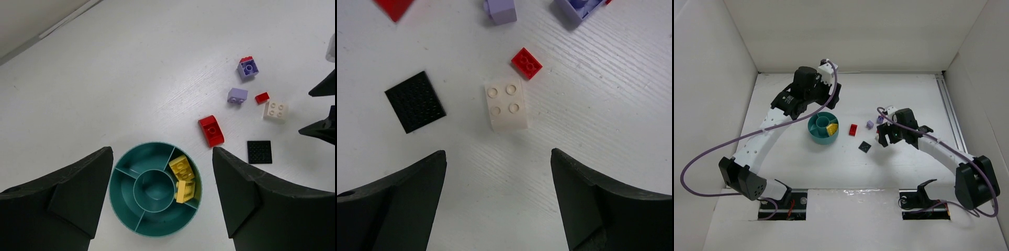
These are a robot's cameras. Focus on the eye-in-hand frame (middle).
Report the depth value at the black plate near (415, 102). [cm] 20.3 centimetres.
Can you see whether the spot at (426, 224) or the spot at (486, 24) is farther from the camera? The spot at (486, 24).
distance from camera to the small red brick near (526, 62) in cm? 18.0 centimetres.
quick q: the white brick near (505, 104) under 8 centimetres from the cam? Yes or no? No.
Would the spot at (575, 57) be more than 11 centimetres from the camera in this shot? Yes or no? Yes.
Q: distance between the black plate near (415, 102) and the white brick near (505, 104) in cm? 9.2 centimetres.
